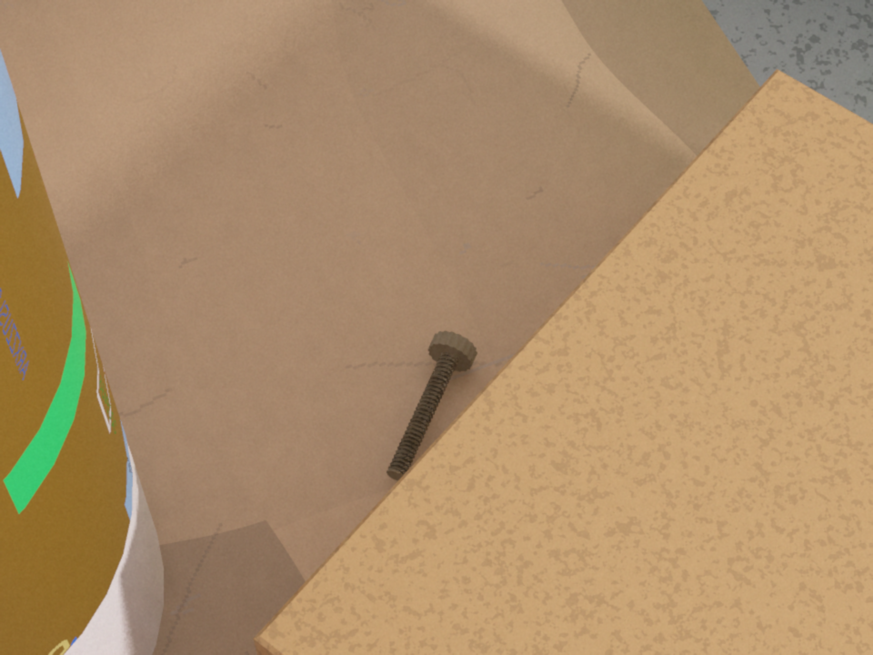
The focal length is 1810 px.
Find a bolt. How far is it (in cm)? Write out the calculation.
Location: (448, 361)
Opposite edges: (390, 476), (461, 334)
Size in the image = √((461 − 390)² + (476 − 334)²) = 159 px
Real size ≈ 3.3 cm
Distance from the camera = focal length × real size / size in the image = 1810 × 3.3 / 159 = 37.6 cm
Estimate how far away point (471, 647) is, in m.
0.28
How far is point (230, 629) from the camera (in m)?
0.34
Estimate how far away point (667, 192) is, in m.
0.33
